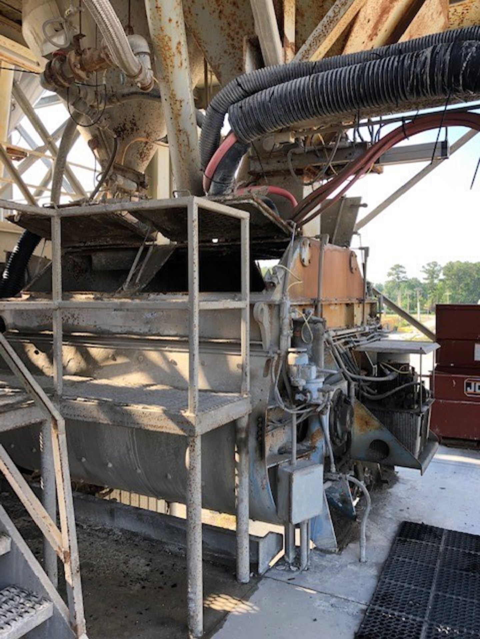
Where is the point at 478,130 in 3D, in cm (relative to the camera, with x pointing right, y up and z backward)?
(148, 118, -326)

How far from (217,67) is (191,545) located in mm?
3491

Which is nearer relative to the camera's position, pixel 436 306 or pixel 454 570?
pixel 454 570

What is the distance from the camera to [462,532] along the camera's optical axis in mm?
3697

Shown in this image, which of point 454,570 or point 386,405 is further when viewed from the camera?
point 386,405

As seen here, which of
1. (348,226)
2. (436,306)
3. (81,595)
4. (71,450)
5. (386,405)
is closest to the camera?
(81,595)

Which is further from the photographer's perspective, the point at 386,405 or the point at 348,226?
the point at 348,226

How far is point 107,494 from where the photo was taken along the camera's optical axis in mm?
4883

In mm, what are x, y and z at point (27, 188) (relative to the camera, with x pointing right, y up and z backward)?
(-2820, 1738, -6949)

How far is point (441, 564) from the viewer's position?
10.6 ft

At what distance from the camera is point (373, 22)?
3.69 metres

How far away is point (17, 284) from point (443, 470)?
4.15 metres

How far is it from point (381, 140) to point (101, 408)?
2573 mm

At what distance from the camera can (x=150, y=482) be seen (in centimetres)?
317

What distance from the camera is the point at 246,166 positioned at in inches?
188

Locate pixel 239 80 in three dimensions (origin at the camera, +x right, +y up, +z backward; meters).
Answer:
(-0.01, 1.53, -3.35)

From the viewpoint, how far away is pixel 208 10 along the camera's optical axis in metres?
3.99

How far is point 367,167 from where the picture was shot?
3.74 meters

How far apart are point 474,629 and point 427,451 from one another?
1.62 m

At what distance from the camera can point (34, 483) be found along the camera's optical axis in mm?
4105

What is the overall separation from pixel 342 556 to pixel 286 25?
3621 mm

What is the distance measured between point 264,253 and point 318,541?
199 centimetres

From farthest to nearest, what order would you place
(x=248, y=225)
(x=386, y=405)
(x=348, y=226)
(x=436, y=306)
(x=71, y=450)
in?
1. (x=436, y=306)
2. (x=348, y=226)
3. (x=386, y=405)
4. (x=71, y=450)
5. (x=248, y=225)
